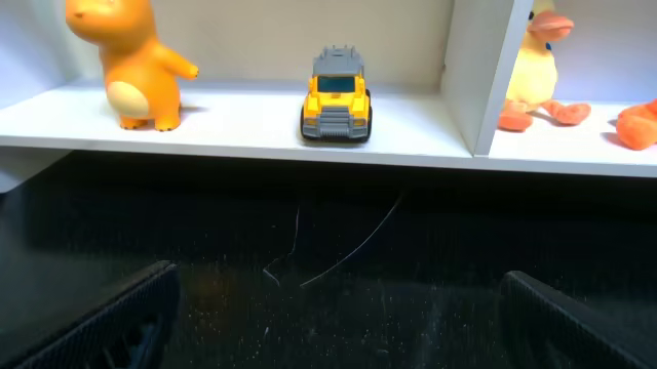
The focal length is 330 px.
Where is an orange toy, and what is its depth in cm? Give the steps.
Location: (638, 119)
Edge pixels: (636, 106), (636, 149)
Apparent size = 149 − 106 = 43 px
Actual size ≈ 3.7 cm
Depth = focal length × actual size ÷ apparent size = 330 × 3.7 ÷ 43 = 28.4 cm
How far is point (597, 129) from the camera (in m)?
0.32
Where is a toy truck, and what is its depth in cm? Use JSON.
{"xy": [336, 112], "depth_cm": 27.5}
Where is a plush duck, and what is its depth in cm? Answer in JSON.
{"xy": [535, 77], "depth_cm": 31.7}
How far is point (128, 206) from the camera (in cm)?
38.2
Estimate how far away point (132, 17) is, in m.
0.28
